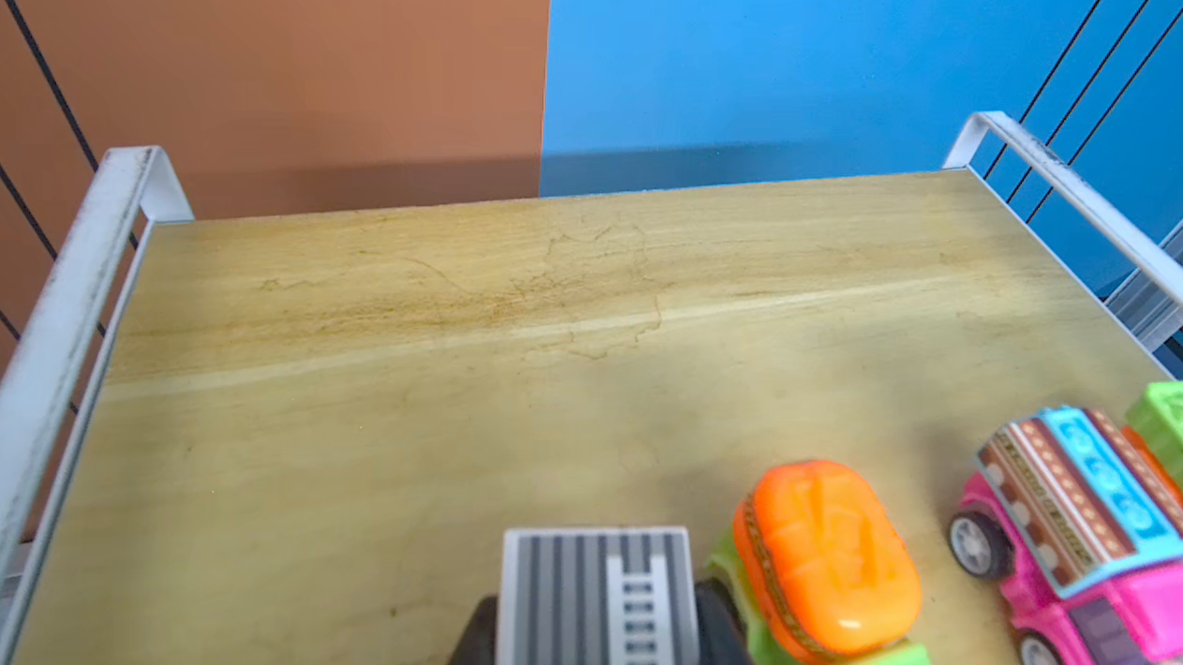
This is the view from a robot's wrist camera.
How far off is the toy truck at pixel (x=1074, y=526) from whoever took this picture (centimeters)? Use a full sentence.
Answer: Looking through the camera, the toy truck at pixel (x=1074, y=526) is about 11.8 cm away.
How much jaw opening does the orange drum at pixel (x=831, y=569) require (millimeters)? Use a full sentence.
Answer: In reality, the orange drum at pixel (x=831, y=569) is 26 mm wide.
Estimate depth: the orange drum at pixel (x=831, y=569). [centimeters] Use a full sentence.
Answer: Seen from the camera, the orange drum at pixel (x=831, y=569) lies at a depth of 10.3 cm.
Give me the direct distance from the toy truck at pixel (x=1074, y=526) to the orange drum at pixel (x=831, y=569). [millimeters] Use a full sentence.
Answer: The actual distance between the toy truck at pixel (x=1074, y=526) and the orange drum at pixel (x=831, y=569) is close to 54 mm.
